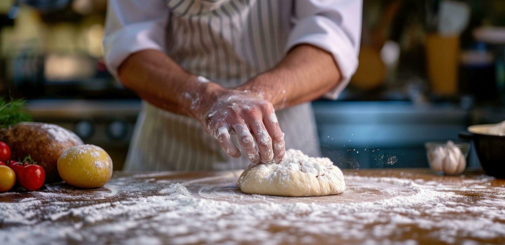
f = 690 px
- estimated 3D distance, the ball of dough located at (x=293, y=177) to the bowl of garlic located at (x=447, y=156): 14.4 in
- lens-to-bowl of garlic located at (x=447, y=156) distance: 52.1 in
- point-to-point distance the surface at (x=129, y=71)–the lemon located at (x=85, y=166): 13.5 in
